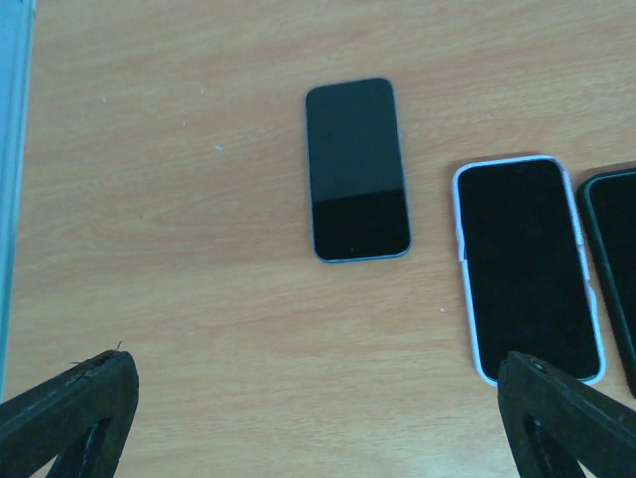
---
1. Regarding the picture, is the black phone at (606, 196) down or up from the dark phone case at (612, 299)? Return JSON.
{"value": "up"}
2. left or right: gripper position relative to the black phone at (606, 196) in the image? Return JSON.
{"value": "left"}
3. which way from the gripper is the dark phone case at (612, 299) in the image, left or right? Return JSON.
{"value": "right"}
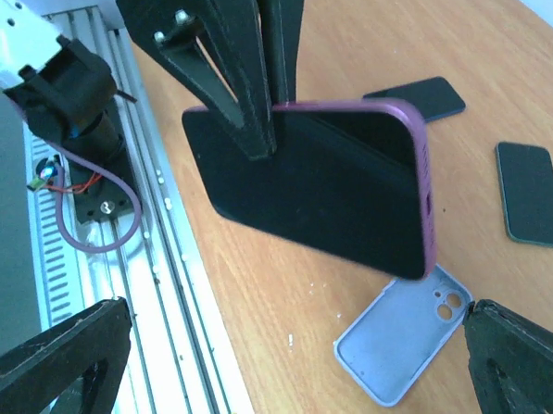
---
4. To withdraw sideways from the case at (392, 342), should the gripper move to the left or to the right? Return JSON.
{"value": "left"}
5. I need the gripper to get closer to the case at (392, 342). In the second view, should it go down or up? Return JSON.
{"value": "down"}
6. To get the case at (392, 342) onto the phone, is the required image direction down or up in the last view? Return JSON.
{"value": "up"}
